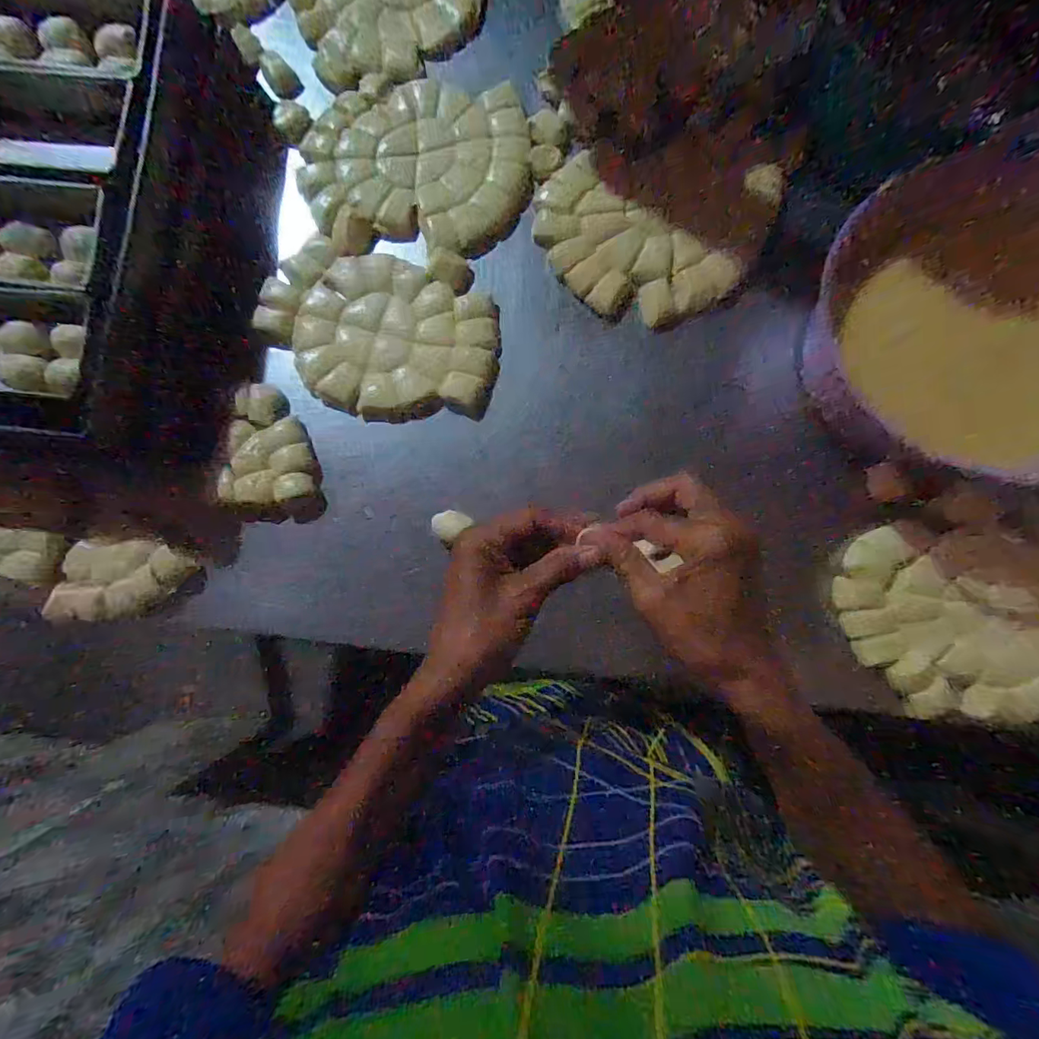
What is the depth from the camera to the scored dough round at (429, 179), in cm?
53.3
